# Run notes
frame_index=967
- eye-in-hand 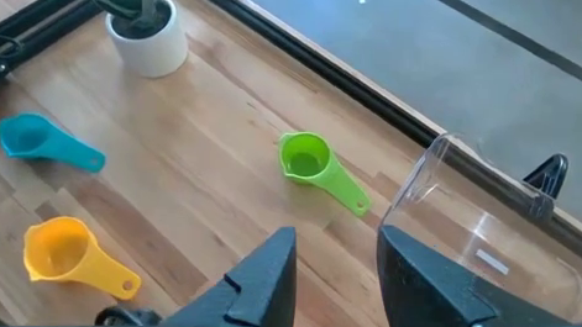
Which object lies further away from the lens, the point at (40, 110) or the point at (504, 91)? The point at (504, 91).
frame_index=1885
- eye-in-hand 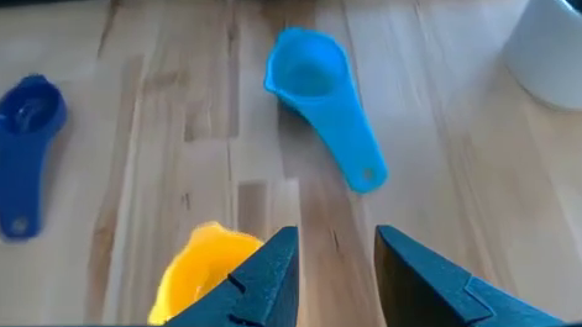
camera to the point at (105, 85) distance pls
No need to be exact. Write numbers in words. One foot.
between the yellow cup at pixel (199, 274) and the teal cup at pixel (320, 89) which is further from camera The teal cup.
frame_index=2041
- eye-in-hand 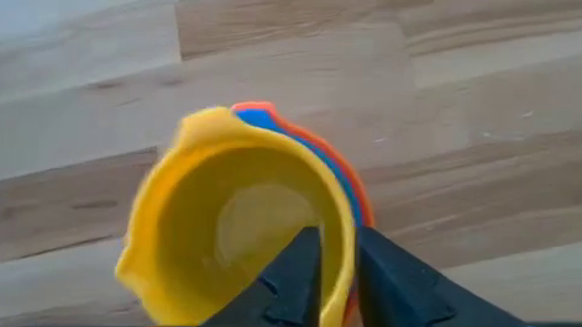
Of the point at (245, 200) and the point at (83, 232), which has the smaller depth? The point at (245, 200).
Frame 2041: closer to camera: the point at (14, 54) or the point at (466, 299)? The point at (466, 299).
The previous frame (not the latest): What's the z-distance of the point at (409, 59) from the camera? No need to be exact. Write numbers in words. One foot.
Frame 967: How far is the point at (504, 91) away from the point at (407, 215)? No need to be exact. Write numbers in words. Five feet.
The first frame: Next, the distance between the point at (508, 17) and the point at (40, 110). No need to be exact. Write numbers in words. Six feet.
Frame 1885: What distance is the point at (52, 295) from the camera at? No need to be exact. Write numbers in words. One foot.
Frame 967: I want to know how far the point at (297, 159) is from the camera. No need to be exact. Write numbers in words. Two feet.
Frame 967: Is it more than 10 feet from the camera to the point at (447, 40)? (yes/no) No.
